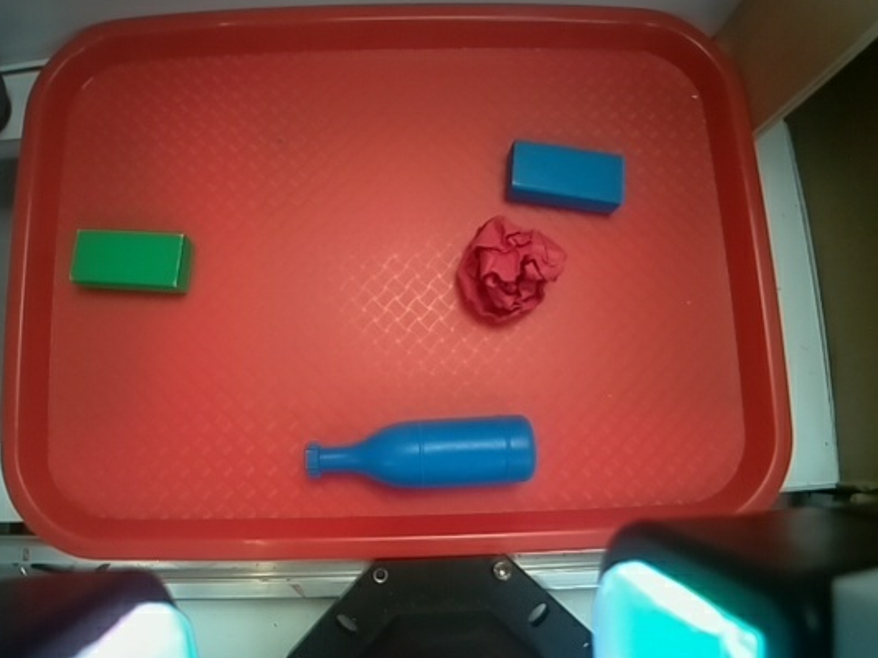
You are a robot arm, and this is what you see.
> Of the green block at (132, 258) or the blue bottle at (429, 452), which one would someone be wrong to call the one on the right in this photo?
The green block.
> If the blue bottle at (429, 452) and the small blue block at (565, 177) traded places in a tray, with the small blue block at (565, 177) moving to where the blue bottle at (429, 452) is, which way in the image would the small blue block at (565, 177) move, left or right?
Left.
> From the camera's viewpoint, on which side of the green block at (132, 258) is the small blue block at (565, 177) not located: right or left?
Left.
